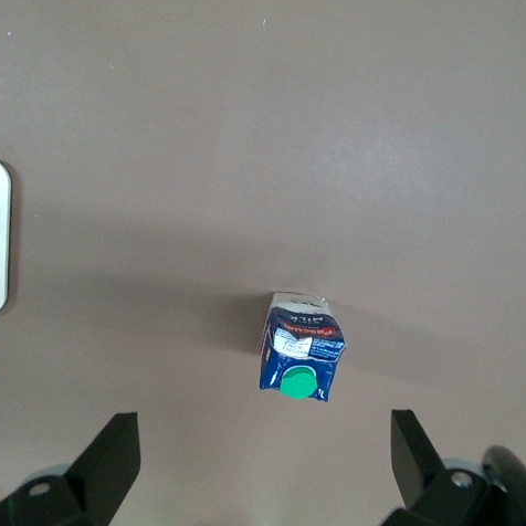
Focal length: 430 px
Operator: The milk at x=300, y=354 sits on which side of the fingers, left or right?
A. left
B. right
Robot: B
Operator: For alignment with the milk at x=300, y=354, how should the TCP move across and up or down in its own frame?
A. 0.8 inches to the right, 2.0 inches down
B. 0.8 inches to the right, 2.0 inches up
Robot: A
